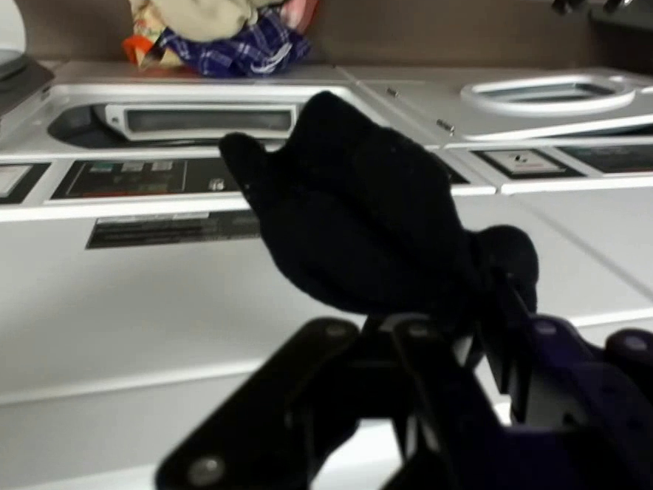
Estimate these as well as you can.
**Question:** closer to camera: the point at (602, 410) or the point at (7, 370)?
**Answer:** point at (602, 410)

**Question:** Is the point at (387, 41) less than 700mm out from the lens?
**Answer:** no

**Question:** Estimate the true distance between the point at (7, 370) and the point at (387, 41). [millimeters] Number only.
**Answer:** 1432

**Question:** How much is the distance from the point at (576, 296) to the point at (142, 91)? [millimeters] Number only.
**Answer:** 994

